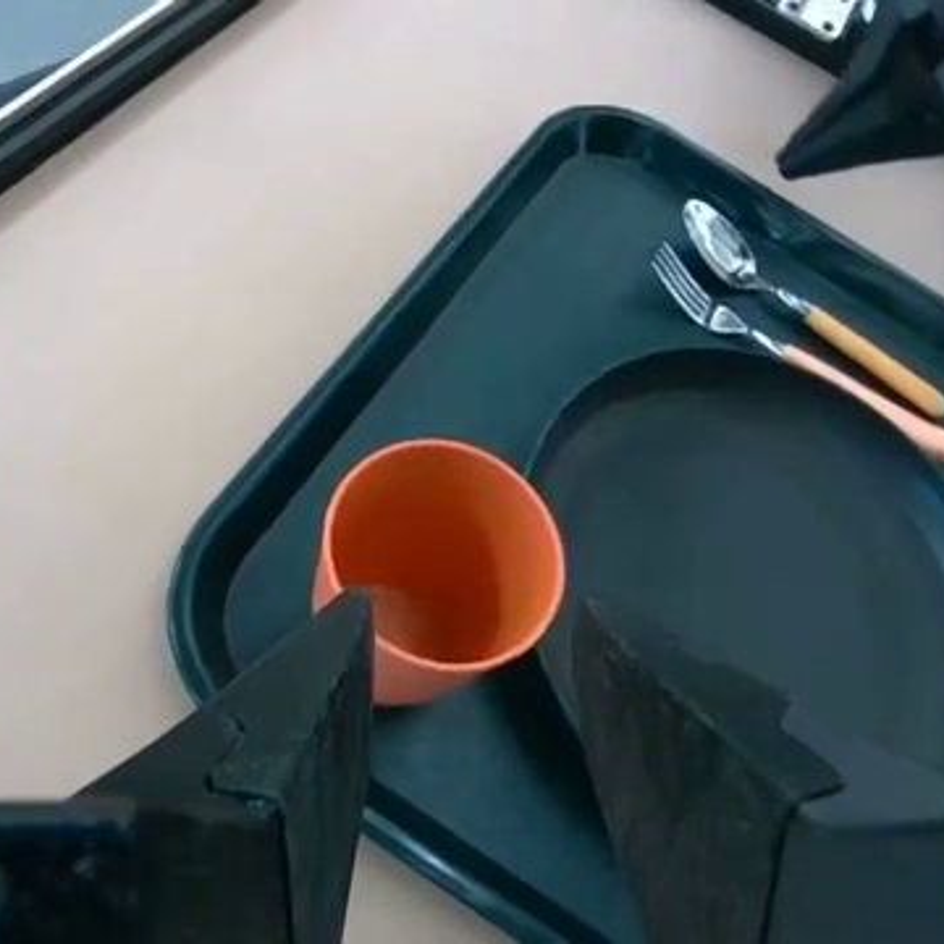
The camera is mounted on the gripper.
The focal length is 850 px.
Distance of the cup at column 444, row 567 from the gripper fingertips? (Unit: cm) Close to 22.6cm.
